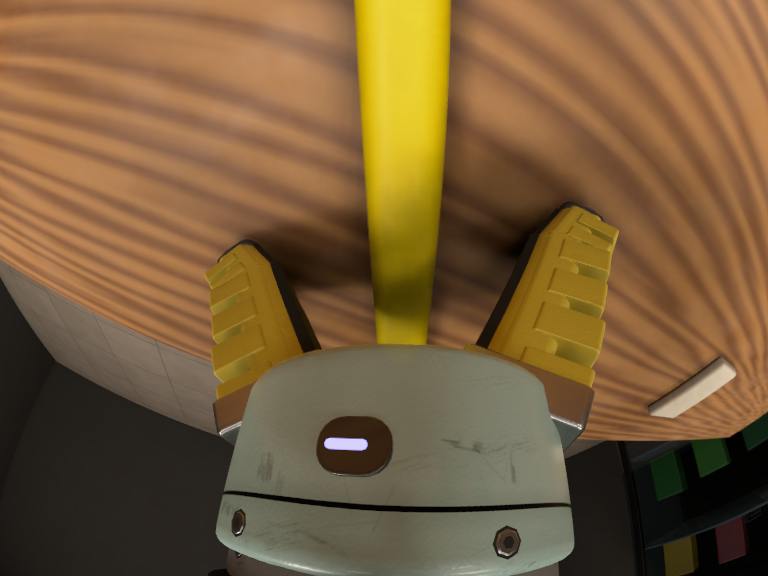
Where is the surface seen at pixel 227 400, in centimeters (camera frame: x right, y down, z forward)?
(-3.4, 2.4, 6.3)

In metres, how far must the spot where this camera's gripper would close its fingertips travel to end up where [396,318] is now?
0.024

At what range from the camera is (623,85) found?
2.60 inches

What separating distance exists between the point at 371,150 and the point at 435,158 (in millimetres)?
16

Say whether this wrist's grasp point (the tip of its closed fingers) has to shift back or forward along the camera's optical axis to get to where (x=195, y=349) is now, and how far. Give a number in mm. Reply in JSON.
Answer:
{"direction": "forward", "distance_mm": 67}

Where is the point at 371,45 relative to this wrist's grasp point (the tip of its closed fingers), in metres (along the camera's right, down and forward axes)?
(-0.011, -0.040, -0.061)

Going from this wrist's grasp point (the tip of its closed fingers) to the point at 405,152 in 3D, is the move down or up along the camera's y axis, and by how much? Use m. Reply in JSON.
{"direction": "up", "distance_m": 0.020}

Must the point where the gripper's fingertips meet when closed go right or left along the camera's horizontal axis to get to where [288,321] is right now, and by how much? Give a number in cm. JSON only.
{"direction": "left", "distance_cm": 3.3}

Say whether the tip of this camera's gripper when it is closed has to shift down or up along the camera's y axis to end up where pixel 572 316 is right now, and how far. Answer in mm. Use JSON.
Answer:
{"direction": "down", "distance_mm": 19}

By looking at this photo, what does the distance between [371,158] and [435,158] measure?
0.016 metres

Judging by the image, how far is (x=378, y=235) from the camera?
95mm

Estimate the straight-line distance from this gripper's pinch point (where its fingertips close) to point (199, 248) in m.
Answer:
0.087

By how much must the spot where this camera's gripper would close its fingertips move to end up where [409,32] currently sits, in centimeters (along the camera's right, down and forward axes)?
(-0.2, -4.1, -6.4)

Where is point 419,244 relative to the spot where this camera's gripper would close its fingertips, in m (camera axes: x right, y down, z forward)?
(0.003, 0.000, -0.022)

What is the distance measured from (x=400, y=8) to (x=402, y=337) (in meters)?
0.109

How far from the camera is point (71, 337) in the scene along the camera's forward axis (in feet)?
6.834

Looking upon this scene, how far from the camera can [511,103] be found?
0.078 metres

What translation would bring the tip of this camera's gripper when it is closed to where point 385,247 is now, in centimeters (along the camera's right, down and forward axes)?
(-0.7, 0.0, -2.1)

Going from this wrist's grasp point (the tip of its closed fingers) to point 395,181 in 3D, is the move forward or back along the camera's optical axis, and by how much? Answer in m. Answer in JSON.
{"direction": "back", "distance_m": 0.037}

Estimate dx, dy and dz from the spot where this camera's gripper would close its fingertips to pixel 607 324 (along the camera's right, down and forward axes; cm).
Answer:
(11.0, 3.2, 2.6)
